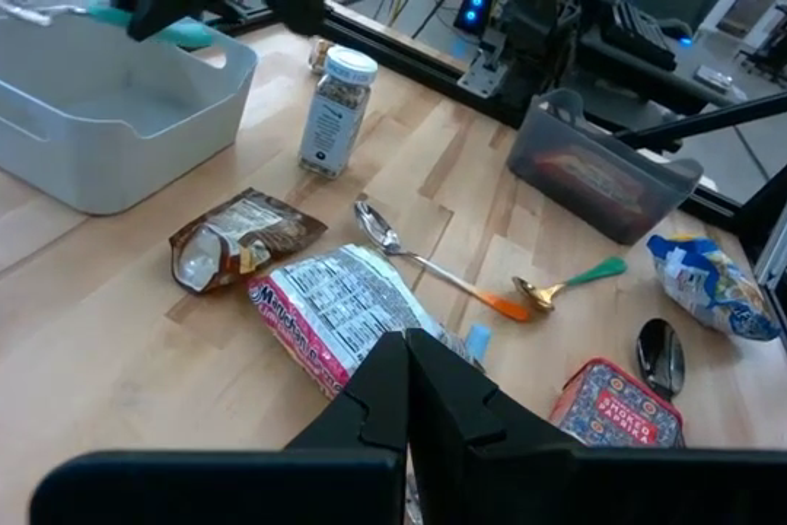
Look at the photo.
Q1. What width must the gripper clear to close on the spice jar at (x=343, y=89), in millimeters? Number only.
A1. 46

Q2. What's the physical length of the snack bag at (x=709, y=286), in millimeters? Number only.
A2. 123

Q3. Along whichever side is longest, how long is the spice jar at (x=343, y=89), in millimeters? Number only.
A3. 111

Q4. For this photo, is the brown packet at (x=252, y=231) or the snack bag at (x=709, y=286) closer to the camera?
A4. brown packet

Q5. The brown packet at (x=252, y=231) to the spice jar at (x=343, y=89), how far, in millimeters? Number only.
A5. 145

